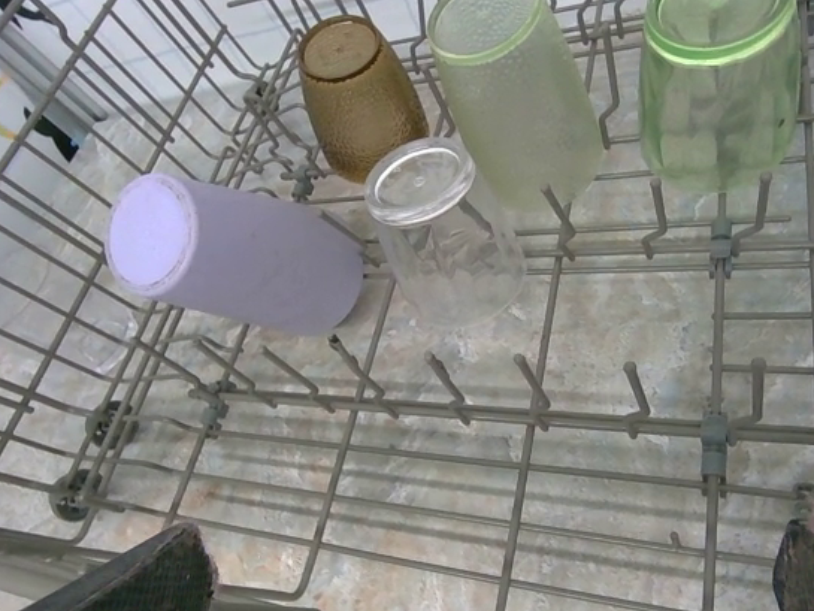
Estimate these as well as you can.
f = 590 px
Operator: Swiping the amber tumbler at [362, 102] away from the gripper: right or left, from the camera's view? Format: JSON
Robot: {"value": "left"}
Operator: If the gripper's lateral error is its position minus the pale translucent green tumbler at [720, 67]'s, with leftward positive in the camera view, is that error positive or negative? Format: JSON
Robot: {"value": "positive"}
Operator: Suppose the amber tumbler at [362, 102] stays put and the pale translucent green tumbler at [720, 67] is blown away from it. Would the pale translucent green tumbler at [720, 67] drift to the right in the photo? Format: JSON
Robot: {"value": "yes"}
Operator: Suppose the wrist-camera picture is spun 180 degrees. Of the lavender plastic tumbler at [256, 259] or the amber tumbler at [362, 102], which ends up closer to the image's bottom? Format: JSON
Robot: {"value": "the amber tumbler"}
